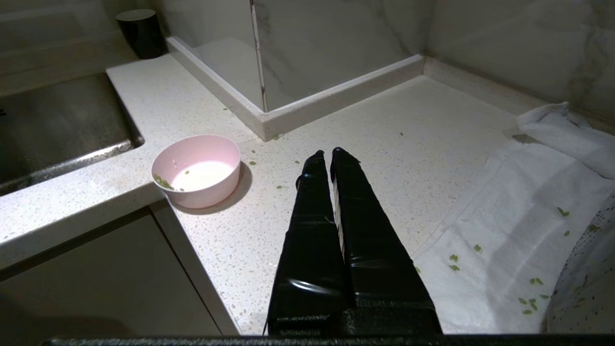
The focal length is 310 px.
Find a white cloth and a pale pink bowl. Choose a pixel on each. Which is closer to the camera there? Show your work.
White cloth: at (505, 217), depth ≈ 39.2 cm
Pale pink bowl: at (203, 155), depth ≈ 48.0 cm
Comparison: 39.2 < 48.0
Closer: white cloth
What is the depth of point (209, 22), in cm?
54.2
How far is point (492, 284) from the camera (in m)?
0.328
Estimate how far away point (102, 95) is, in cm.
78.3
